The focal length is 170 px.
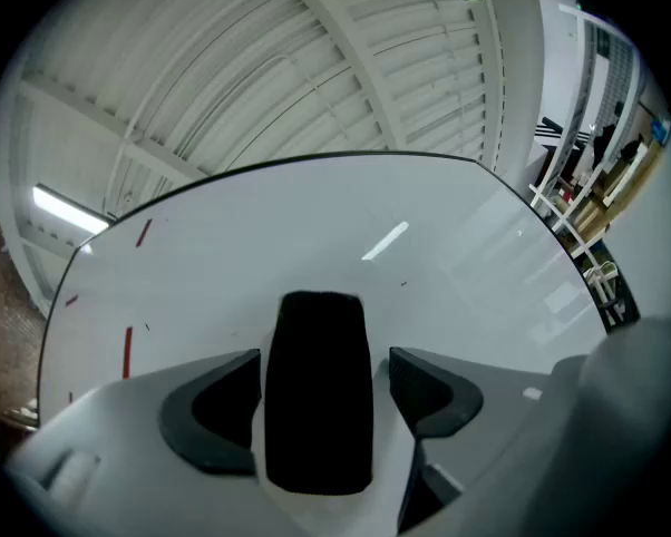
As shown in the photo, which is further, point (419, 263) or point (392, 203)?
point (392, 203)

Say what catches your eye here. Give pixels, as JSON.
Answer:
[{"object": "eraser", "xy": [315, 394]}]

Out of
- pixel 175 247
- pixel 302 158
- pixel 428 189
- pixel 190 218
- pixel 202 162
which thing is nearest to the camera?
pixel 175 247

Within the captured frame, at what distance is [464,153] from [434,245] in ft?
9.71

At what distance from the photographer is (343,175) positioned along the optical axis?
0.26 metres

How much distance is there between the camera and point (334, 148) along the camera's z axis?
1430 millimetres

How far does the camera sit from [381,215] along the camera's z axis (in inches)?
7.90

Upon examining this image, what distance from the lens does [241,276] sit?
14.2cm

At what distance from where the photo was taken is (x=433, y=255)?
169 millimetres

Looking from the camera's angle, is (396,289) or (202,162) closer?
(396,289)

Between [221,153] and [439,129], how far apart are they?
2329 millimetres

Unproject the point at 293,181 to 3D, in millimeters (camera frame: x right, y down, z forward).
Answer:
(-65, -138, 242)

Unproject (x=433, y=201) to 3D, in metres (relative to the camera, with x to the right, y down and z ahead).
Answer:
(0.152, -0.105, 0.233)

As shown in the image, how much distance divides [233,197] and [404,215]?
0.24 meters

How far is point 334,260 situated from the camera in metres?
0.16

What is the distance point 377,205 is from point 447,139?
8.251 feet

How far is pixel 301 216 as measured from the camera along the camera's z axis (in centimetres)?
19.2

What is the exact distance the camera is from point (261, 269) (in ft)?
0.48
